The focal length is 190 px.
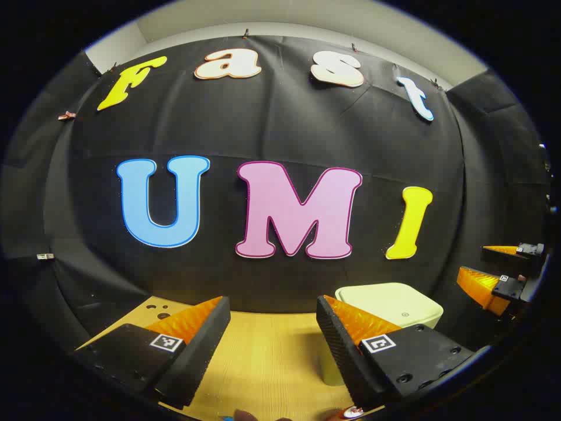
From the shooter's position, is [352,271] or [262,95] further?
[352,271]

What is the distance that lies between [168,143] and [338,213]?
0.542 metres

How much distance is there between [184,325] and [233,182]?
1.427 feet

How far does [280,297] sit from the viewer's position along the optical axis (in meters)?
0.564

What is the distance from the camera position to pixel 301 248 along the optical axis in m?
0.526

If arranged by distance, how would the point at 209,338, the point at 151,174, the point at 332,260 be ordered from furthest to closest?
the point at 332,260
the point at 151,174
the point at 209,338

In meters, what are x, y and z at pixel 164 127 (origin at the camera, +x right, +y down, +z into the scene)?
(-0.341, -0.285, 0.428)

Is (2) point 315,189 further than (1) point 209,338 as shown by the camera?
Yes

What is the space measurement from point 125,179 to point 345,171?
2.191 feet

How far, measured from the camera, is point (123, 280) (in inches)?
19.76

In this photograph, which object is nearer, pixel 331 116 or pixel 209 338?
pixel 209 338

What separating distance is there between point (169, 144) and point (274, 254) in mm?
479

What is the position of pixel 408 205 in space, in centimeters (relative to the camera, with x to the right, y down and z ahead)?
(43.8, -2.3, 53.0)

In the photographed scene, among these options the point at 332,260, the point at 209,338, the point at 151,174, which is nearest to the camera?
the point at 209,338

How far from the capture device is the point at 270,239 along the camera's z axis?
1.685 ft

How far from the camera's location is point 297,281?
552 millimetres

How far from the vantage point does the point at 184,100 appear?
1.387 ft

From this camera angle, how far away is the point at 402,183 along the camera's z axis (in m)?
0.521

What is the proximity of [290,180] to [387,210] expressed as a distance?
0.325m

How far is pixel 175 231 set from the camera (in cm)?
47.4

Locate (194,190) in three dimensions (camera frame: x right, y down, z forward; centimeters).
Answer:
(-23.2, -6.4, 46.5)

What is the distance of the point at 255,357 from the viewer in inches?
14.44

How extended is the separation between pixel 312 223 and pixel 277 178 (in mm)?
171
